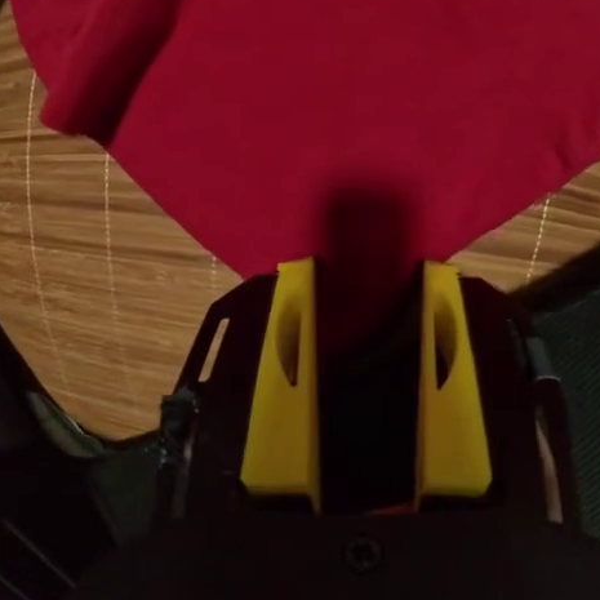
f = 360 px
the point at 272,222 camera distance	0.211m
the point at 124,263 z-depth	0.244m
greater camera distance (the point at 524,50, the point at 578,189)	the point at 578,189
